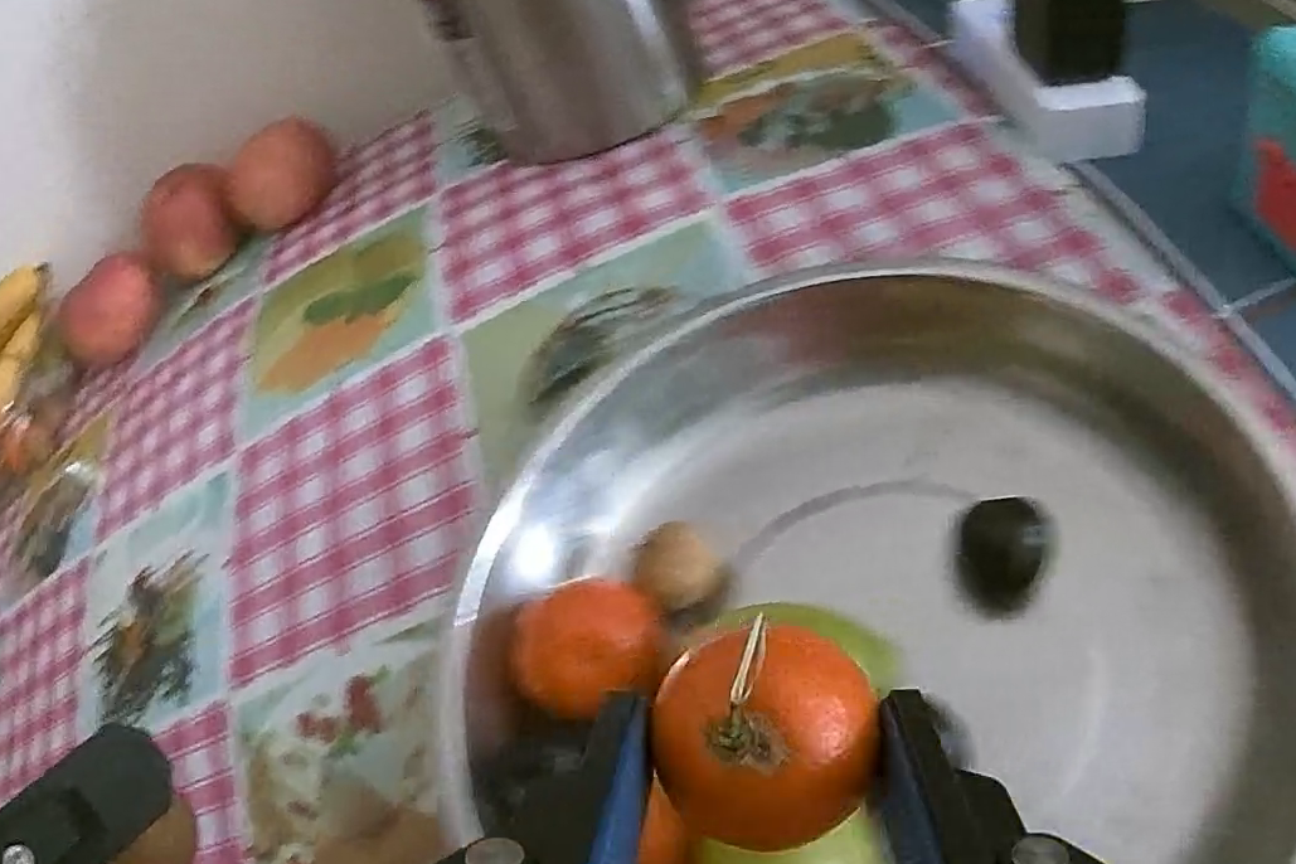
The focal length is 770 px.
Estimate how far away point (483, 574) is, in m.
0.203
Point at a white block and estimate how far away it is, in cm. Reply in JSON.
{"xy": [1098, 117], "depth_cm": 26.3}
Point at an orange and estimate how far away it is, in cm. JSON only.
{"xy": [770, 771], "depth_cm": 10.3}
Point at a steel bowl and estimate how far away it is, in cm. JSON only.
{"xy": [1169, 708], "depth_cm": 17.5}
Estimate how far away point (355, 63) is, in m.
0.390
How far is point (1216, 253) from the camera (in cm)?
24.4
